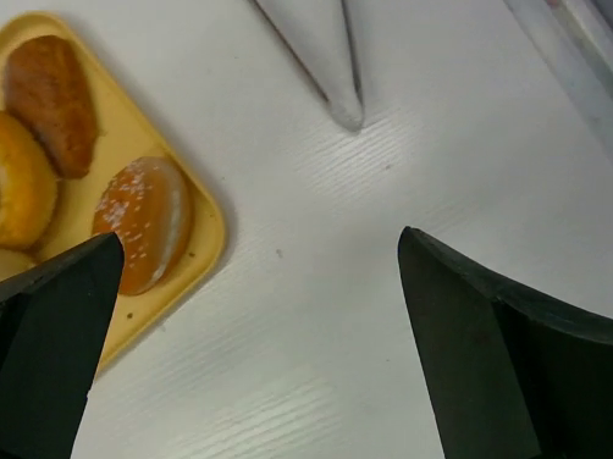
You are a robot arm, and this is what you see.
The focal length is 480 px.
Question: Pulling the sugared bun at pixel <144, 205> toward the side edge of the photo it's farthest from: right or left?
Answer: right

Question: The sugared bun would fall on which page of a book spread, left or right, if the image is printed as-is?
Answer: left

Question: For a person standing where the camera is and facing the same way, which hand, left or right, is nearer to the yellow tray at pixel <128, 138>?
Answer: left

Question: Would turning the camera left reduce the error in centring the yellow tray at pixel <128, 138>?
Answer: yes

